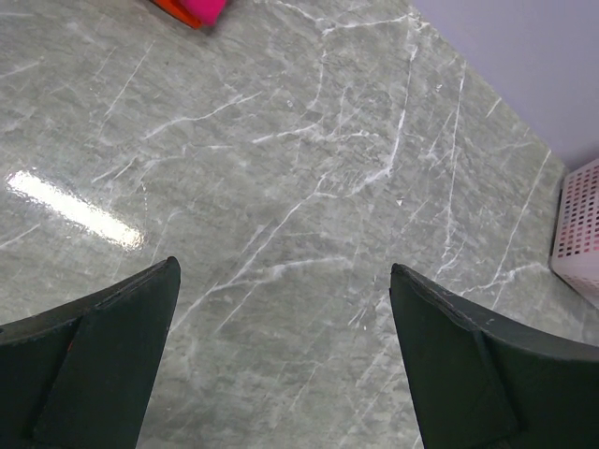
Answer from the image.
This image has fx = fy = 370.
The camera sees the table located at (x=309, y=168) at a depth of 39.5 cm.
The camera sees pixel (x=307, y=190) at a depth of 38.9 cm.
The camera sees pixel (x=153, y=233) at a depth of 30.9 cm.
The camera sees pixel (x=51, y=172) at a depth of 28.0 cm.
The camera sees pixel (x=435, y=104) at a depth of 51.4 cm.
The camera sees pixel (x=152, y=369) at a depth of 12.4 cm.
